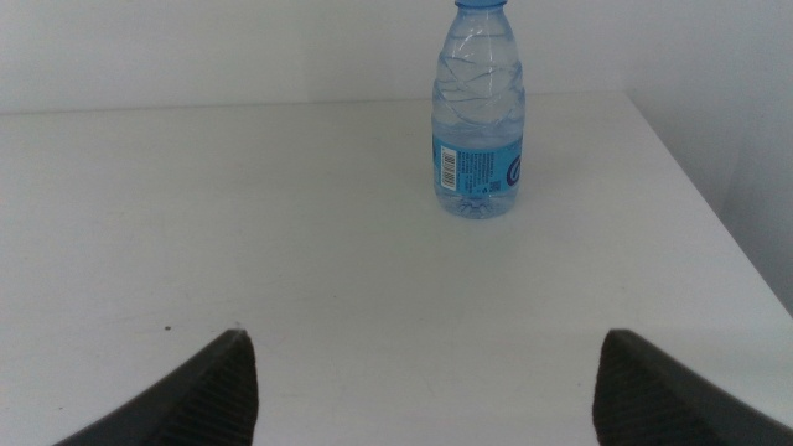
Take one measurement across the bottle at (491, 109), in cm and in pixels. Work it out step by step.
Real size: about 6.2 cm
Edges: (433, 109), (524, 109)
Apparent size = 524 - 433 = 91 px
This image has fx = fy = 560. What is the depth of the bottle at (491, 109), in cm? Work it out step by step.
Depth = focal length * real size / apparent size = 560 * 6.2 / 91 = 38.2 cm
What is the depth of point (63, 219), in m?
0.447
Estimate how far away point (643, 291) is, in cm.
35.6
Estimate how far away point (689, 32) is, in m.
0.566
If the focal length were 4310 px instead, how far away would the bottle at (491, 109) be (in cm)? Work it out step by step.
Depth = focal length * real size / apparent size = 4310 * 6.2 / 91 = 293.6 cm
